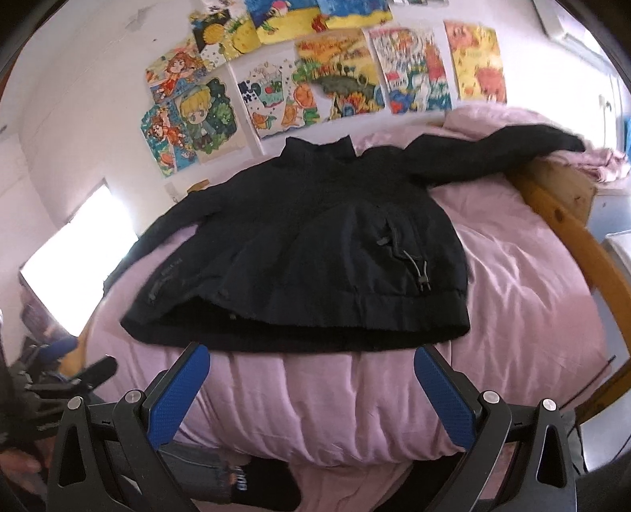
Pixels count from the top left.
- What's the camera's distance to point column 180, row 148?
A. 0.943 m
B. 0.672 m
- A. 0.943 m
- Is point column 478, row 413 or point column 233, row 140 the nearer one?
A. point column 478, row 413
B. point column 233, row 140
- A. point column 478, row 413
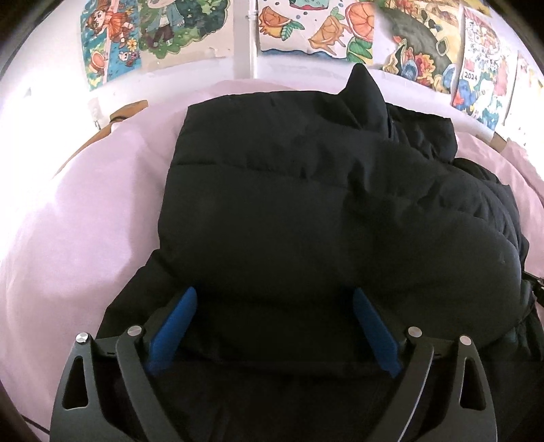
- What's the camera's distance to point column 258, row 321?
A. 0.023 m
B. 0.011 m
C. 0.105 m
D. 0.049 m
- C. 0.105 m
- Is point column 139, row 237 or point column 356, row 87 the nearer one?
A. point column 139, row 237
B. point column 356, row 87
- A. point column 139, row 237
